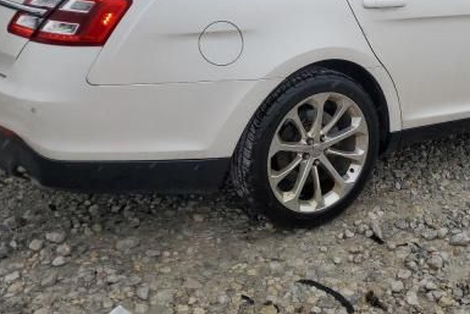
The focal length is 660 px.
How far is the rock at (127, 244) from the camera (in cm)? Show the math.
Endpoints: (116, 248), (139, 239)
Physical span ≈ 10.5 cm
Span in pixels = √((139 − 116)² + (248 − 239)²) = 25 px
Distance from the camera = focal length × physical span ÷ span in pixels = 660 × 10.5 ÷ 25 = 277.2 cm
